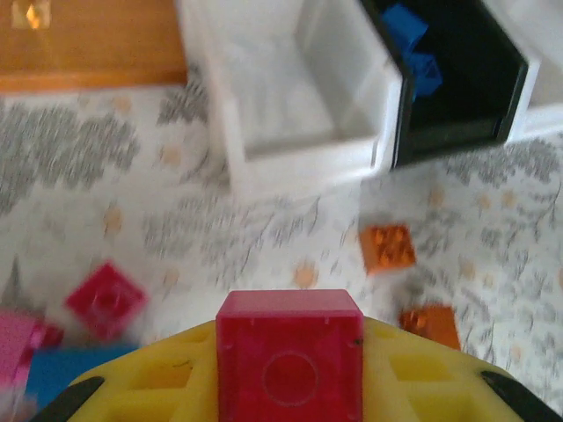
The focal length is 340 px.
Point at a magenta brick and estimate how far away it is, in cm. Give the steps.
Location: (289, 352)
Opposite edges: (217, 356), (361, 356)
Apparent size = 361 − 217 = 144 px
Actual size ≈ 3.0 cm
Depth = focal length × actual size ÷ apparent size = 340 × 3.0 ÷ 144 = 7.1 cm
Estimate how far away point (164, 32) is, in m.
0.275
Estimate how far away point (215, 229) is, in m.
0.240
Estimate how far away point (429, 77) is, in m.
0.311
